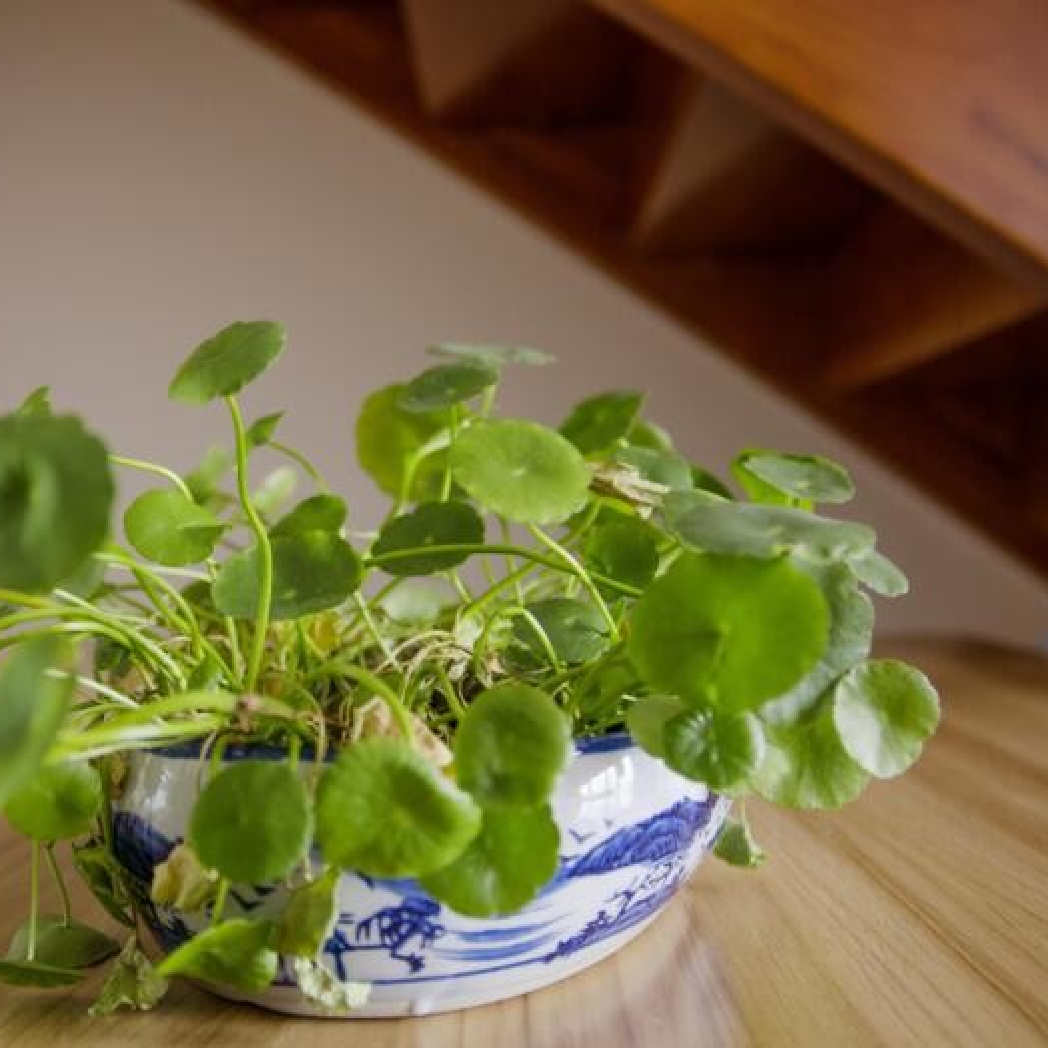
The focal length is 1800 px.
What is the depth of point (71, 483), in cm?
48.5
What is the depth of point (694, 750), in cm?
56.5
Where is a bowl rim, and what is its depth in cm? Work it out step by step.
Position in the image: (305, 754)
Edges: (133, 754), (634, 742)
Apparent size = √((634 - 133)² + (754 - 742)²) = 501 px
Physical size ≈ 16.4 cm
Depth = focal length · physical size / apparent size = 1800 · 16.4 / 501 = 58.9 cm
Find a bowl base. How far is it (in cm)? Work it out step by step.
Position in the image: (433, 990)
Edges: (201, 986), (650, 926)
Apparent size = √((650 - 201)² + (986 - 926)²) = 453 px
Physical size ≈ 15.3 cm
Depth = focal length · physical size / apparent size = 1800 · 15.3 / 453 = 60.8 cm
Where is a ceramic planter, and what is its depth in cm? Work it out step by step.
Position in the image: (433, 940)
Edges: (145, 892), (698, 862)
Apparent size = √((698 - 145)² + (892 - 862)²) = 554 px
Physical size ≈ 18.6 cm
Depth = focal length · physical size / apparent size = 1800 · 18.6 / 554 = 60.4 cm
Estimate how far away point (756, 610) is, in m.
0.546
